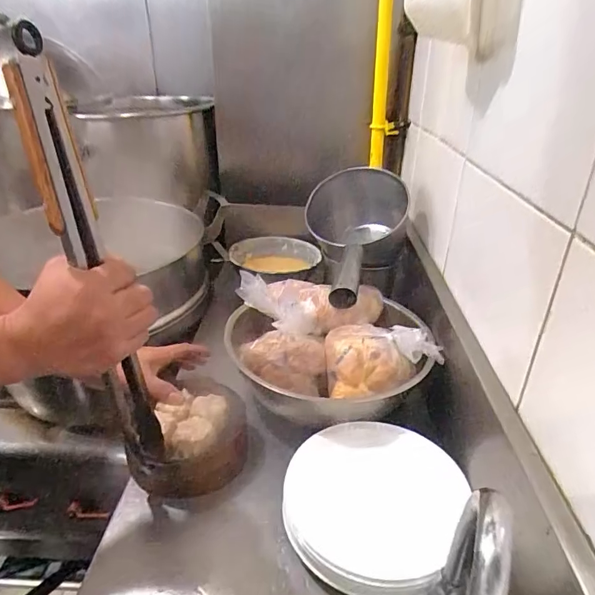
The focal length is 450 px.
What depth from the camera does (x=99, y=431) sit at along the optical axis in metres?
0.79

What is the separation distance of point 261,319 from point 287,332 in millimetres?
116

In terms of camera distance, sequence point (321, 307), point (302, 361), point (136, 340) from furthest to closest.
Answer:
point (321, 307) → point (302, 361) → point (136, 340)

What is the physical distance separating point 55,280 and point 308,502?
34.1 centimetres

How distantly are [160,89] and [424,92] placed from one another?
652mm

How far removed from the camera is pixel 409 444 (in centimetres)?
52.8

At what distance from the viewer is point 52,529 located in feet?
2.85

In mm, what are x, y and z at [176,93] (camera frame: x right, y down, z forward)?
(-303, -511, 1132)

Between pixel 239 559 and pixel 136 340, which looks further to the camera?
pixel 239 559

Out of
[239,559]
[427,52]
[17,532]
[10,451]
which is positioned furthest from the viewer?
[427,52]

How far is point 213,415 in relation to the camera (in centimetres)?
53.0

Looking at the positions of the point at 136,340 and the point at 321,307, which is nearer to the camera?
the point at 136,340

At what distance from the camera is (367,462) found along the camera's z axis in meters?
0.52

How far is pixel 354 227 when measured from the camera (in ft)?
3.11

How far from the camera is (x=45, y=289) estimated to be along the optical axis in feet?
1.19

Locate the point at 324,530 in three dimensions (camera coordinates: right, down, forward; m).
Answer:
(0.028, 0.245, 0.476)

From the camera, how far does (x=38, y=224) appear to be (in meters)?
0.97

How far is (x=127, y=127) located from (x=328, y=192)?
1.330 feet

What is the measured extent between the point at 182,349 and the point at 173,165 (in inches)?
17.42

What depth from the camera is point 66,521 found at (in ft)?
2.80

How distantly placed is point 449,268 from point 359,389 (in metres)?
0.25

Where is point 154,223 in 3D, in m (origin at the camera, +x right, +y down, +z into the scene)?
(-0.309, -0.160, 0.977)

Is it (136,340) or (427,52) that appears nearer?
(136,340)
